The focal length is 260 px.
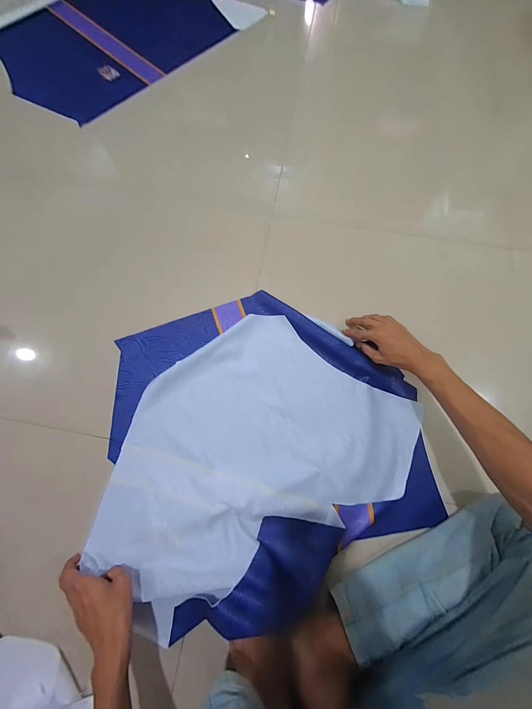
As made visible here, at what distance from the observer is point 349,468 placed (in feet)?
1.586

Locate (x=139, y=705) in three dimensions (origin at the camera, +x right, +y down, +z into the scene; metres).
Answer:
(-0.190, 0.527, 0.383)

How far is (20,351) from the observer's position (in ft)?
2.084

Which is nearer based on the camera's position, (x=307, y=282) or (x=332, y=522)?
(x=332, y=522)

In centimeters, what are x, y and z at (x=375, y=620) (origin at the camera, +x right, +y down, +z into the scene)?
(16.6, 40.4, 38.8)

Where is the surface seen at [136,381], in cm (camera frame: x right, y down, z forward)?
(-27.2, 5.8, 53.5)

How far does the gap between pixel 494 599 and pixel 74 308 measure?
1.166 m

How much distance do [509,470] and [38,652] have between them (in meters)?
0.750

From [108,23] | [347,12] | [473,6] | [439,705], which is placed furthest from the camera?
[347,12]

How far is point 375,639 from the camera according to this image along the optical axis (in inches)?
14.98

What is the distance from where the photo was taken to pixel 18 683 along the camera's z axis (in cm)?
38.7

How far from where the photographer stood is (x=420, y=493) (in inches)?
18.87

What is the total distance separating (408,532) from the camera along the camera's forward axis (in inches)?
17.97

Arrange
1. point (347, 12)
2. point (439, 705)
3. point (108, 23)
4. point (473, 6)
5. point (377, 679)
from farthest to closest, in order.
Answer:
point (347, 12) → point (473, 6) → point (108, 23) → point (377, 679) → point (439, 705)

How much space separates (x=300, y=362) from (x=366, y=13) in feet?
5.974

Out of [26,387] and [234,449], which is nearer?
[234,449]

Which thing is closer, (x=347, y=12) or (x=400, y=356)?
(x=400, y=356)

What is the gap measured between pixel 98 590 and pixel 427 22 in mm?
2082

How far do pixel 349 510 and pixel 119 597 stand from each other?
0.384 meters

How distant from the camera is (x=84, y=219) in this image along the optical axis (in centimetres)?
88.9

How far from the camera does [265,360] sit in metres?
0.546

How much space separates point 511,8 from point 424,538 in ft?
5.605

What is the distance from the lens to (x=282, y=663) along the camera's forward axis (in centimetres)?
35.8
